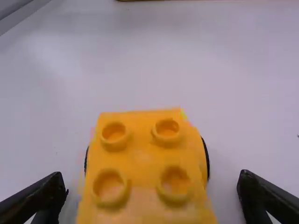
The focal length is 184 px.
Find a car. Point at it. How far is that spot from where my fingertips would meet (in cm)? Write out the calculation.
Where the fingertips would meet: at (151, 181), depth ≈ 9.5 cm
Car: at (142, 159), depth ≈ 7.2 cm
Ahead = object depth − fingertip depth = 7.2 − 9.5 = -2.3 cm
Right of the fingertips ≈ -0.4 cm
Down from the fingertips ≈ -1.7 cm
Distance = √(ahead² + right² + down²) = √((-2.3)² + (-0.4)² + (-1.7)²) = 2.9 cm
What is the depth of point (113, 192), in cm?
6.6
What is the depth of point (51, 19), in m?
0.309
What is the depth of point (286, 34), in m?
0.233
